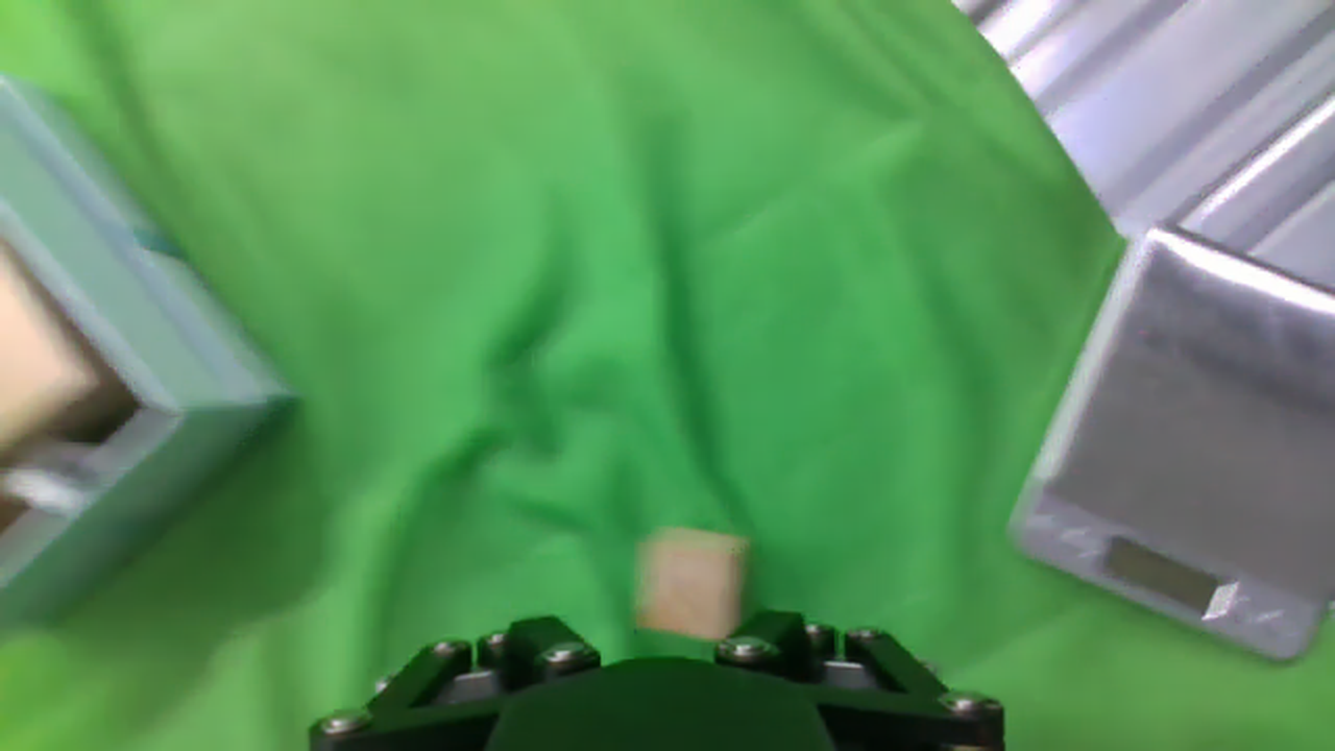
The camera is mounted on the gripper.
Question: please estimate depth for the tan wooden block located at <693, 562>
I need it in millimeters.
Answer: Approximately 330 millimeters.

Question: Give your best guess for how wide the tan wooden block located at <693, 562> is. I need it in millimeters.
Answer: About 35 millimeters, judging by the image.

